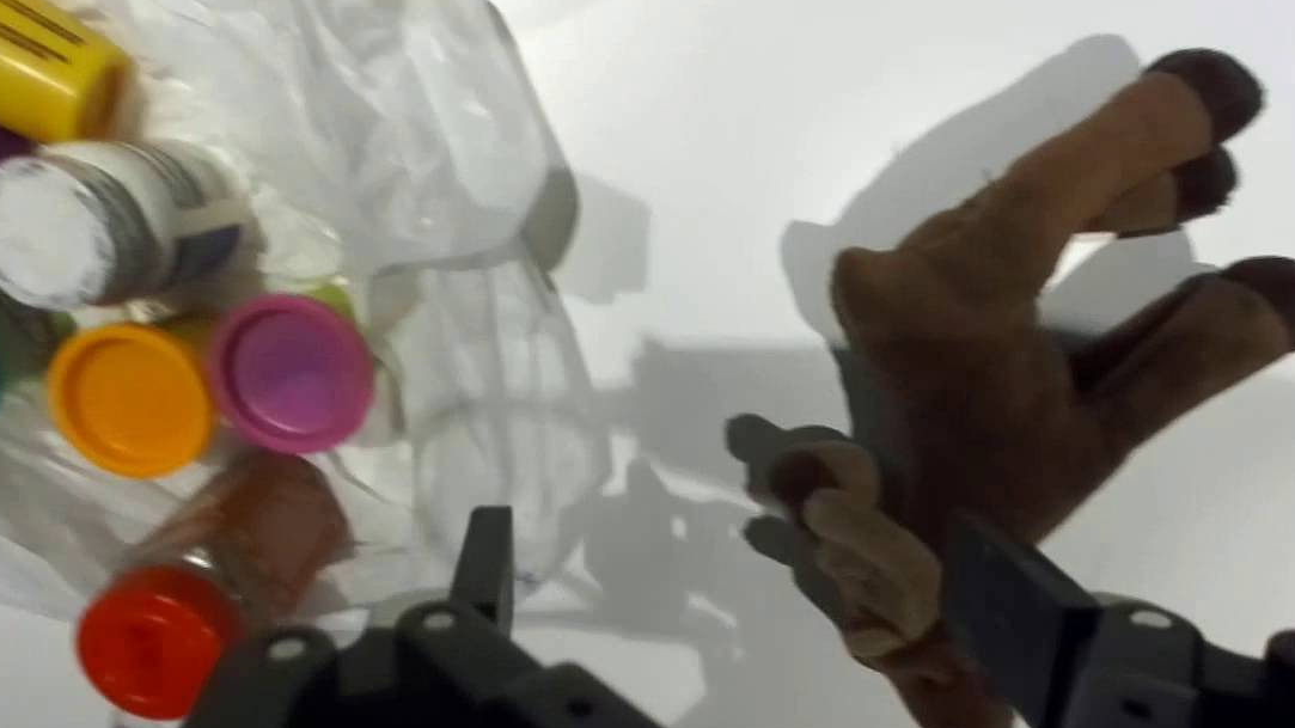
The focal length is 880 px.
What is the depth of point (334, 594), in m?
0.31
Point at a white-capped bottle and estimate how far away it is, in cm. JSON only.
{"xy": [44, 232], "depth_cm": 23.2}
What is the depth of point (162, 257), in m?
0.26
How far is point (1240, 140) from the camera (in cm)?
28.0
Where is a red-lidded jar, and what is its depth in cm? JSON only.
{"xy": [159, 638], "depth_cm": 24.9}
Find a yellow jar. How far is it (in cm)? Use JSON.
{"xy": [4, 60], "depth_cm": 25.9}
